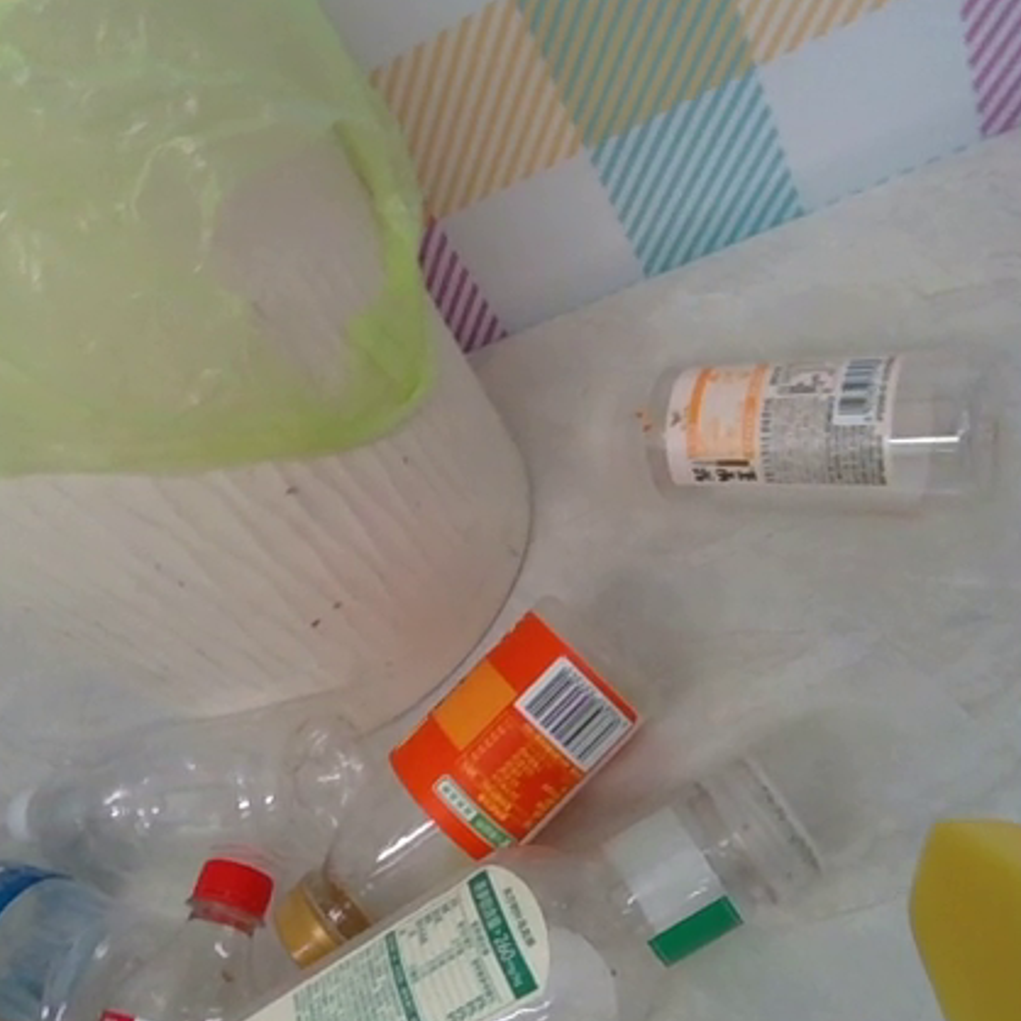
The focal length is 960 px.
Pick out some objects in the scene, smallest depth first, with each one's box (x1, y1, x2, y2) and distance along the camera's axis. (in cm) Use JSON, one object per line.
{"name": "clear plastic bottle", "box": [640, 349, 997, 506], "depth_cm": 32.5}
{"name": "plastic bottle with orange label", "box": [274, 601, 640, 965], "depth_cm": 32.5}
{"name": "clear plastic bottle", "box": [7, 716, 364, 892], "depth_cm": 43.3}

